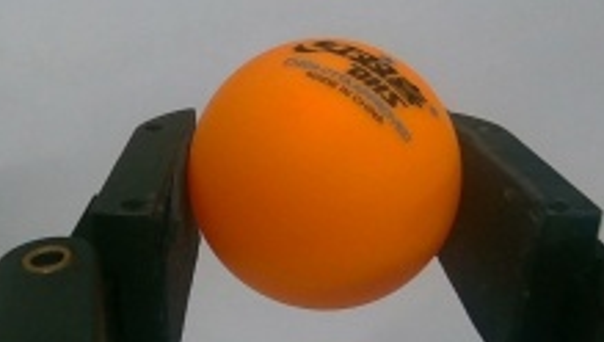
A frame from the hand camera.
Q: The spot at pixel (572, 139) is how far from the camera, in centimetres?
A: Maybe 32 cm.
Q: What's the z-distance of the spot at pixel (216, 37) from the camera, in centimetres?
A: 31 cm or so.
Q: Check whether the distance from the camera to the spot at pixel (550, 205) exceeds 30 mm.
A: yes
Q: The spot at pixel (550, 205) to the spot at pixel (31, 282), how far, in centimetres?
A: I'd say 6 cm.
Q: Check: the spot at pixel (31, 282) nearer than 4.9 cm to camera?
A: no
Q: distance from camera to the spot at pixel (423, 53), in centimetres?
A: 33 cm or so.
